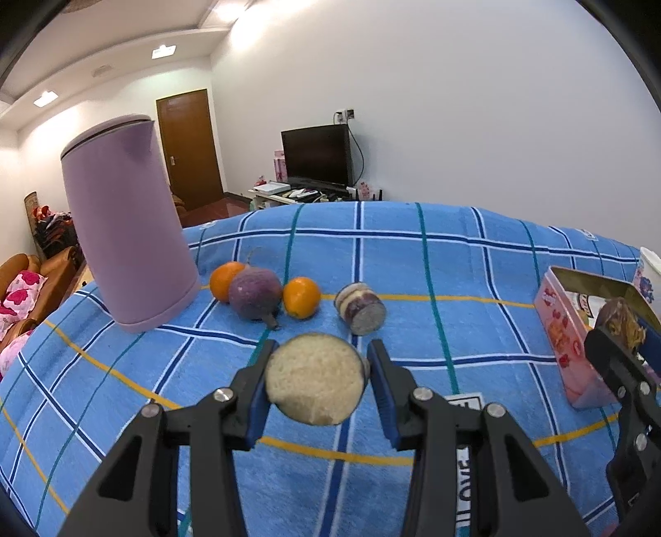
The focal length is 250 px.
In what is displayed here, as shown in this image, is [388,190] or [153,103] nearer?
[388,190]

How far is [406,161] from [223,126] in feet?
10.602

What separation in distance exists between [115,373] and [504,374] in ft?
1.152

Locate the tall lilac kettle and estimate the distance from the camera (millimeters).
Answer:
(127,223), 189 millimeters

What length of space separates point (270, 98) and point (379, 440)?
281.7 cm

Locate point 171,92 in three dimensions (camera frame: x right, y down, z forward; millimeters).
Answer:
(-2465, -3078, 2653)

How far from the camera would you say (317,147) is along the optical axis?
5.518 ft

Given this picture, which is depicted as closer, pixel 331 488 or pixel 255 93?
pixel 331 488

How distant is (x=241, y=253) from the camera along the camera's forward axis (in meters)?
0.312

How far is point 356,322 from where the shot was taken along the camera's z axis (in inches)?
7.98

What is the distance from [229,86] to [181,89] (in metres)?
1.102

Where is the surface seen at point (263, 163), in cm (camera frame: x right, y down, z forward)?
(-70.2, -139.6, 267.0)

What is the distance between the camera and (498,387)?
0.473 ft

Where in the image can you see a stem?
(272, 321)

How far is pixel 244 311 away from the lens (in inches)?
8.66

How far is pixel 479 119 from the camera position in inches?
34.43

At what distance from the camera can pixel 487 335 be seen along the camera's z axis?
0.190 metres

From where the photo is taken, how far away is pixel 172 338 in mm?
221
